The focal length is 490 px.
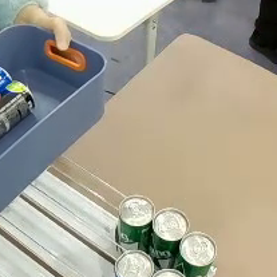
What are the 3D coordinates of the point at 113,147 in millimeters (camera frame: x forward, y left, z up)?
(927, 48, -18)

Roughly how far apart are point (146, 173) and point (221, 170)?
14.3cm

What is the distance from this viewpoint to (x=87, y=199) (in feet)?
2.757

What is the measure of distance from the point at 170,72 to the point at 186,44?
0.114 meters

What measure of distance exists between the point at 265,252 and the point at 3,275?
44.7 centimetres

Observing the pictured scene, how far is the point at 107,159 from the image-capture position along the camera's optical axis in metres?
0.908

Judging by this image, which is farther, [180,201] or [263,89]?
[263,89]

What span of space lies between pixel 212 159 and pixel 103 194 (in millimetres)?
222

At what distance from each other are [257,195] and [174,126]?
21.9 centimetres

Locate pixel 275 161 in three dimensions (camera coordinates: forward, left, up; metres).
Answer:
(0.930, -0.270, -0.041)

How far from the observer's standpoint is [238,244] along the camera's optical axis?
2.652ft

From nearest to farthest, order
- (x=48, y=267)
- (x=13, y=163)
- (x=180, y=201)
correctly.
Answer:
(x=13, y=163) → (x=48, y=267) → (x=180, y=201)

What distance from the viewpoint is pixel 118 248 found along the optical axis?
78.3 cm

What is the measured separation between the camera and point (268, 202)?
0.867 m

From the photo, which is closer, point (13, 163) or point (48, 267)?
point (13, 163)

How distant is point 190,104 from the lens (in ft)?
3.325

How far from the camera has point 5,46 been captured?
730 mm

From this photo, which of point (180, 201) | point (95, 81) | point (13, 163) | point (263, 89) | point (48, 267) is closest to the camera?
point (13, 163)

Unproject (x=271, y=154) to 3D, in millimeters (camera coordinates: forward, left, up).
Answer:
(942, -265, -28)

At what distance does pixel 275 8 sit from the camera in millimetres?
2282

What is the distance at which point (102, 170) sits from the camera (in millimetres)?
892

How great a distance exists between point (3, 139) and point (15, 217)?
19.3 cm
